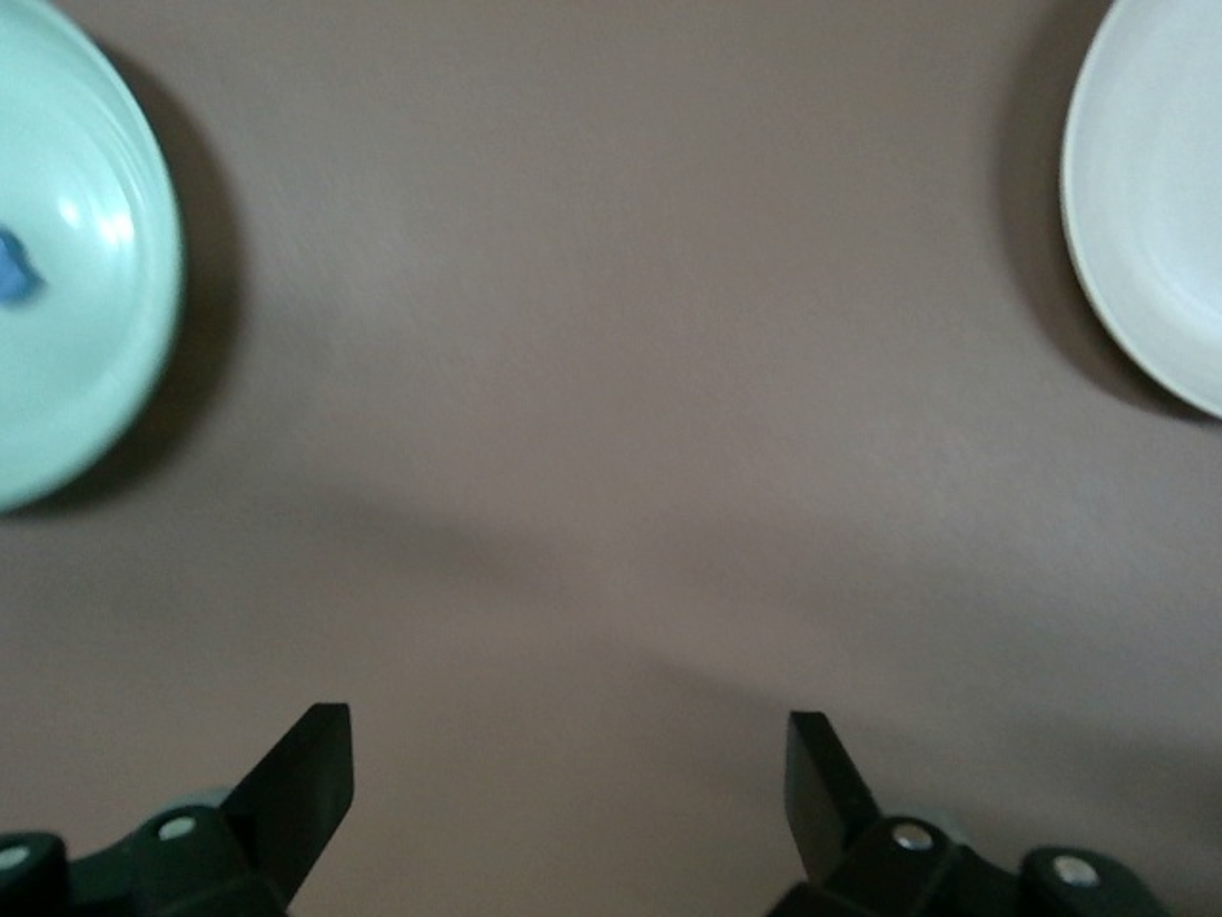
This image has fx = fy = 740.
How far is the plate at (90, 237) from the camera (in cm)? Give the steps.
Actual size ≈ 14.8 cm
Opposite edges: (91, 44), (91, 463)
Size in pixels = 463 − 44 = 419 px
Depth = focal length × actual size / size in pixels = 740 × 14.8 / 419 = 26.1 cm
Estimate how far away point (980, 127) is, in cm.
28.5
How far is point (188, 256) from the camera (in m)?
0.290
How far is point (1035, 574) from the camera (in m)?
0.299
